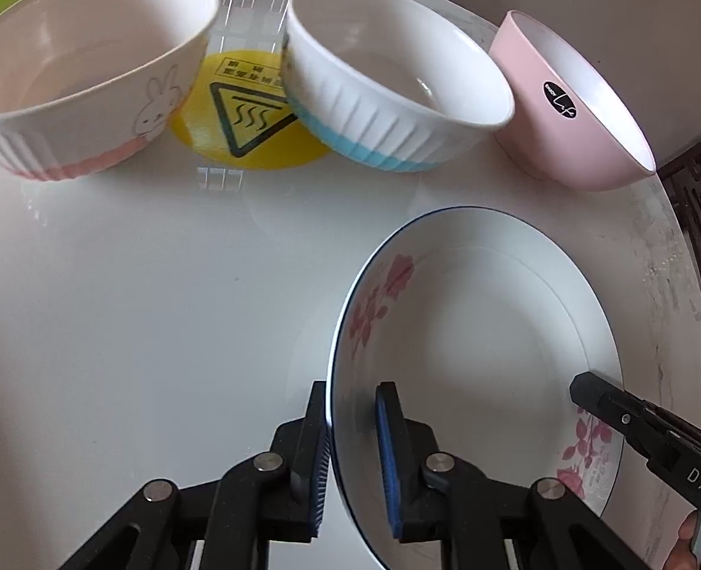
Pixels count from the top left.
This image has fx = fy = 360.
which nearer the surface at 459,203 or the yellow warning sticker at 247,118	the yellow warning sticker at 247,118
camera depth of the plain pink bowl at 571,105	14.9 cm
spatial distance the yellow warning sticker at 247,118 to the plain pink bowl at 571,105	16.9 cm
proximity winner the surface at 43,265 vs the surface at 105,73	the surface at 43,265
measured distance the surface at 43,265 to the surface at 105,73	10.0 cm
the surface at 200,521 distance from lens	6.2 cm
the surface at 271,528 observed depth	6.3 cm
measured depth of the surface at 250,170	15.1 cm
